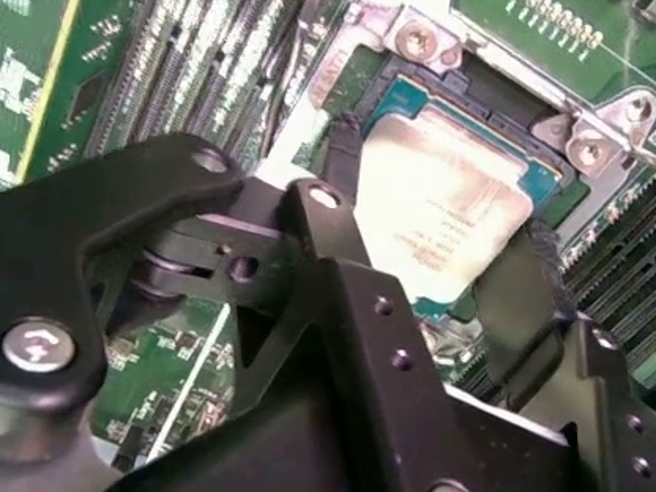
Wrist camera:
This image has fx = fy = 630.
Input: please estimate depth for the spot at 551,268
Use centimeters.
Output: about 13.1 centimeters
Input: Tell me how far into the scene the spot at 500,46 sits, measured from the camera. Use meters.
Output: about 0.132 meters
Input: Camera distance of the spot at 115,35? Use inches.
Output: about 5.2 inches
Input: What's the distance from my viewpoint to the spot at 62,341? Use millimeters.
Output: about 66 millimeters
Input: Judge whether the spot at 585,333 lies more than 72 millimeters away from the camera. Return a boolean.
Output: true
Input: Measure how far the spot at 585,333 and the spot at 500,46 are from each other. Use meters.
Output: about 0.064 meters
